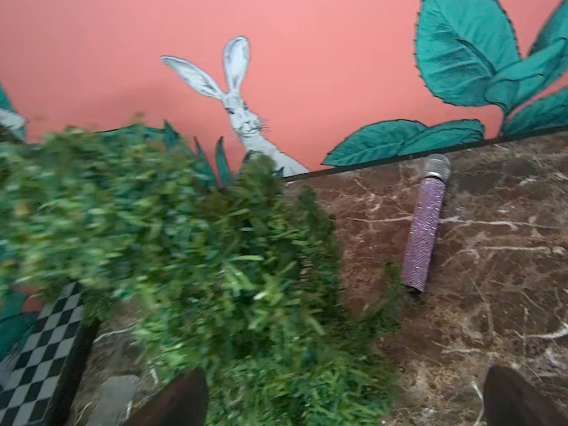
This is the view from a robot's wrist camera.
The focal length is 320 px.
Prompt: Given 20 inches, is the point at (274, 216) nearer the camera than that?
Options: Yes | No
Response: Yes

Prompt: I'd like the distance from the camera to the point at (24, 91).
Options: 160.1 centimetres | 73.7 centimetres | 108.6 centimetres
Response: 73.7 centimetres

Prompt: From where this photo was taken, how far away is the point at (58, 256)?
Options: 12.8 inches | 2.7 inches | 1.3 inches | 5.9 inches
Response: 5.9 inches

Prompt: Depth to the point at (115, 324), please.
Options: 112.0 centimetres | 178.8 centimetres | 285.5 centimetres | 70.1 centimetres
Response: 70.1 centimetres

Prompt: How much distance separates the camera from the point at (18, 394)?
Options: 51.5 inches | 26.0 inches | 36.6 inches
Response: 26.0 inches

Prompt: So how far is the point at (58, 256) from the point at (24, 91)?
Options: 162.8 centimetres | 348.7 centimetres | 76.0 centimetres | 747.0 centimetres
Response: 76.0 centimetres

